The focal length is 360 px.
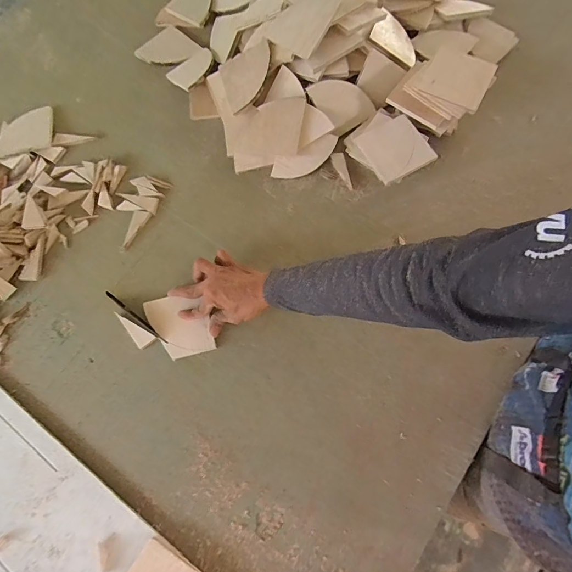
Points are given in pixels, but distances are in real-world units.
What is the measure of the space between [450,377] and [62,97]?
2.836 feet

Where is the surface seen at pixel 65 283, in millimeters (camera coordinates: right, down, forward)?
(-362, -4, 593)

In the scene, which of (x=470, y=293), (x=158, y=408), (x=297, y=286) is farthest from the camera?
(x=158, y=408)

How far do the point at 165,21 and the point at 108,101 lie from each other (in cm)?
21.5

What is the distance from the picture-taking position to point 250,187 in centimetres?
64.6

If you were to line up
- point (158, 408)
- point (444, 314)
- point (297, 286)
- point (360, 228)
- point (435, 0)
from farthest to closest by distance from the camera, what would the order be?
point (435, 0) → point (360, 228) → point (158, 408) → point (297, 286) → point (444, 314)

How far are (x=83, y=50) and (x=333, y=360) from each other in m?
0.791

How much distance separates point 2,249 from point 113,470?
1.275 ft

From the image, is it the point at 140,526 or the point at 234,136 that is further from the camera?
the point at 234,136

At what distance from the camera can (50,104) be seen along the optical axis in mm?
697

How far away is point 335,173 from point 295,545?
57.6 centimetres

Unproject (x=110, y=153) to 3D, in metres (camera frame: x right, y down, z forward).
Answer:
(-0.323, -0.244, 0.664)

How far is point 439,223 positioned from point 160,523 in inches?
24.15

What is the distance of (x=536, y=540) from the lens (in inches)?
16.73

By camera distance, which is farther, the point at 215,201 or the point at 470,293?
the point at 215,201

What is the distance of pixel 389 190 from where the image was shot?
0.631 meters

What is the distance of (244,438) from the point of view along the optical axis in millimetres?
526

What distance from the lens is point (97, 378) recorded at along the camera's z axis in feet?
1.817

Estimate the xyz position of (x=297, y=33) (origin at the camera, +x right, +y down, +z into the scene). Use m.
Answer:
(0.019, -0.424, 0.606)

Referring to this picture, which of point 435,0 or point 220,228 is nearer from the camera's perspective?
point 220,228

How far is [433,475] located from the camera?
505mm

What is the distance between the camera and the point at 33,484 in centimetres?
50.0

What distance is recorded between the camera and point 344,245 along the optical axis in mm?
615
